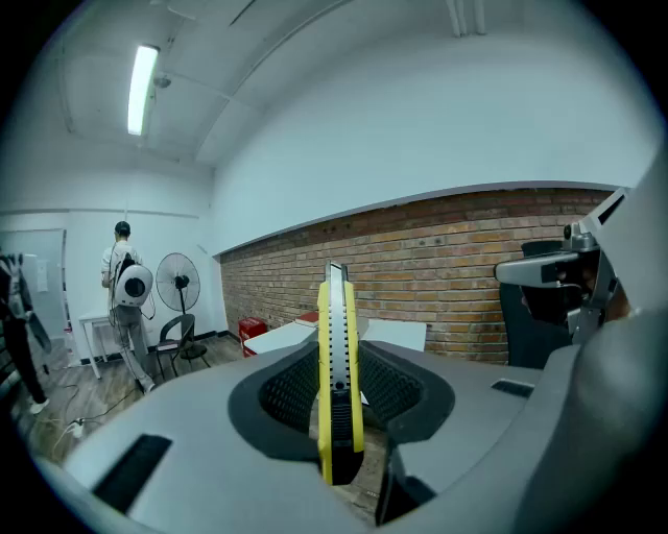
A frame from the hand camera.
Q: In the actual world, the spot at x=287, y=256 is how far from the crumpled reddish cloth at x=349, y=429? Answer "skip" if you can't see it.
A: skip
Q: Locate a yellow-and-black plastic utility knife with one point. Answer "skip" if you can't see it.
A: x=339, y=360
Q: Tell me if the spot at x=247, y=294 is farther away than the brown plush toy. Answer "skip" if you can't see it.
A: skip
Q: What's the z-distance of the spot at x=289, y=246 from the camera?
A: about 134.0 centimeters
